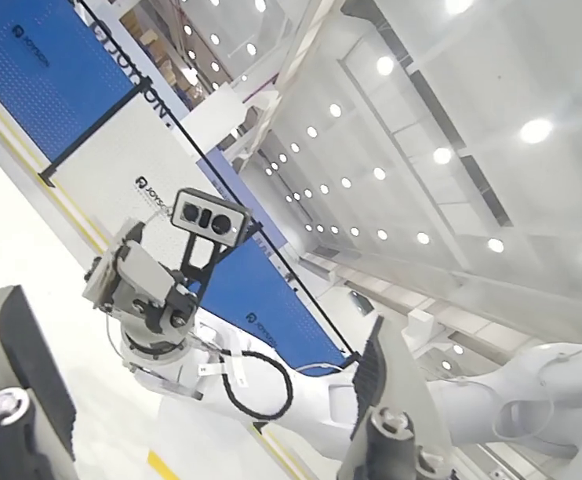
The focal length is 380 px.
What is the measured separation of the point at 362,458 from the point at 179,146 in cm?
310.7

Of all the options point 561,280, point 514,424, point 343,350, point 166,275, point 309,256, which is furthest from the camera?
point 309,256

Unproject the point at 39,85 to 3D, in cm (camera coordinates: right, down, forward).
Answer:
(-184.4, -117.4, 265.8)

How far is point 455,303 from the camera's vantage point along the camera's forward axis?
6.780 metres

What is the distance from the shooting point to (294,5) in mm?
5291

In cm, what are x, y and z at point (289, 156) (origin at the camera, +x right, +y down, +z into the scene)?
(-4.4, -144.0, 703.3)

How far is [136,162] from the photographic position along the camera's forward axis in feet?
9.485

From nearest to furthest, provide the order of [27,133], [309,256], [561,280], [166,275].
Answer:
[166,275]
[27,133]
[561,280]
[309,256]

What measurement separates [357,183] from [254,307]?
4.484 meters

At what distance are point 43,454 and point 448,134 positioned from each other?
6.023 metres

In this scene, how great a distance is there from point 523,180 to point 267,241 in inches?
140.63

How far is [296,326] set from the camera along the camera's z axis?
3.310 m

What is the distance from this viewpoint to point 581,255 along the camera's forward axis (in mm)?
5007

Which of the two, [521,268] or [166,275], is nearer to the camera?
[166,275]

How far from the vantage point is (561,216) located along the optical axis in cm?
499.5

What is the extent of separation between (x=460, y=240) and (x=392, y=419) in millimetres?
6779

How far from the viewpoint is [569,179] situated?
468.1 cm

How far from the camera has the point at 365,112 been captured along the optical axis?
6088 millimetres

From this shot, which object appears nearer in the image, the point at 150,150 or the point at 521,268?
the point at 150,150

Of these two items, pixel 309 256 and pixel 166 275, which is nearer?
pixel 166 275

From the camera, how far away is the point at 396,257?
7.661 m

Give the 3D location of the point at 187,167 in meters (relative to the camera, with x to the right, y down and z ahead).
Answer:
(-0.805, -0.575, 2.991)

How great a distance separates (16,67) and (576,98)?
4.924 m
